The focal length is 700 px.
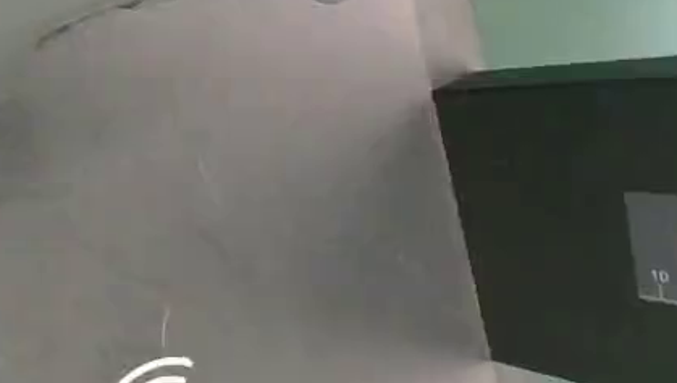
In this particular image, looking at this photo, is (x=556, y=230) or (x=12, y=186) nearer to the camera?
(x=12, y=186)

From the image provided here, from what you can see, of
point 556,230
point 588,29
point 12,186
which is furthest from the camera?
point 588,29

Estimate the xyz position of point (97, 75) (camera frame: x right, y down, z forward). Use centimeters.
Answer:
(-6.8, -3.4, 20.8)

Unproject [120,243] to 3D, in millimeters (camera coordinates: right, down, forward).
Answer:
(-63, 15, 216)

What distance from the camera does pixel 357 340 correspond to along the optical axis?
28.2cm

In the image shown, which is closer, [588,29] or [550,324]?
[550,324]

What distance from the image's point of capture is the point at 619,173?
9.63 inches

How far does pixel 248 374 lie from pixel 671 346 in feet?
0.515

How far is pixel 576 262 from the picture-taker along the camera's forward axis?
27.5 centimetres

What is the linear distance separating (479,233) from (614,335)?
7.3 cm

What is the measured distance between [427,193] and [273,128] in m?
0.086

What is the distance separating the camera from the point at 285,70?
0.253 metres

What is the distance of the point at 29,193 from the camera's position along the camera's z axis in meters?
0.199

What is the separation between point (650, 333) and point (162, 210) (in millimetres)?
185

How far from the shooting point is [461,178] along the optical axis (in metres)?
0.307

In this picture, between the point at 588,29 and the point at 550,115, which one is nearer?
the point at 550,115

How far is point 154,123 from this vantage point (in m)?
0.220

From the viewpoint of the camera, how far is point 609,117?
24.0 centimetres

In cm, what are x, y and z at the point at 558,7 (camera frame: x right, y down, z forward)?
(13.3, -11.2, 40.0)

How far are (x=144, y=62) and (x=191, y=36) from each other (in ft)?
0.060

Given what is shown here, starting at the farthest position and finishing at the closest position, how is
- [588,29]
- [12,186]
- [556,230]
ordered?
[588,29] → [556,230] → [12,186]

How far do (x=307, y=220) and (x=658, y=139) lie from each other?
130mm

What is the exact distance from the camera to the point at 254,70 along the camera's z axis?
0.243m
